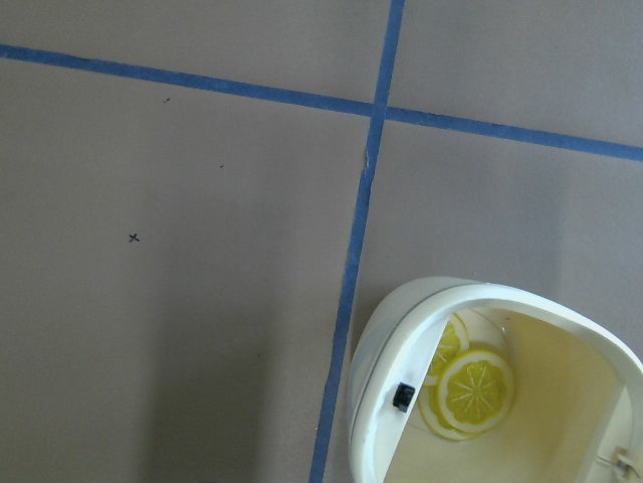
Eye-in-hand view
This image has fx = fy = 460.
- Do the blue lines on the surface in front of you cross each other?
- Yes, the blue lines cross each other.
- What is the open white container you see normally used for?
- Holding things
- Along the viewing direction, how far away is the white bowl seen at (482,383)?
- 34.2 cm
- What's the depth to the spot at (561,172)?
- 34.9 cm
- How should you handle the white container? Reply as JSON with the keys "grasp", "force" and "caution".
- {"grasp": "pinch the rim", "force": "gentle", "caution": "keep it upright while lifting"}
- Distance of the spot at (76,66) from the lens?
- 35.3 cm
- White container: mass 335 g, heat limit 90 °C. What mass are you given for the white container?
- 335 g
